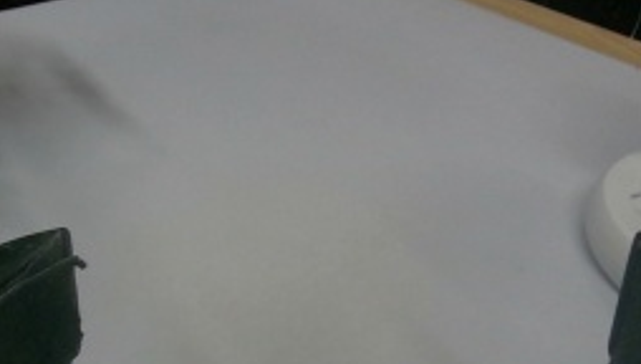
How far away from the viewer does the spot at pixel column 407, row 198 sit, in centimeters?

30.5

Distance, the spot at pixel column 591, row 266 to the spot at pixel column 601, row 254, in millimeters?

10

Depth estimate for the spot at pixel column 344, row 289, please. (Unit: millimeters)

252

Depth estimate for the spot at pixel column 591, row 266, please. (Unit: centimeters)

27.0

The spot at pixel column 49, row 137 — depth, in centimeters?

33.8

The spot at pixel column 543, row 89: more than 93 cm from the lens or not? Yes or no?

no

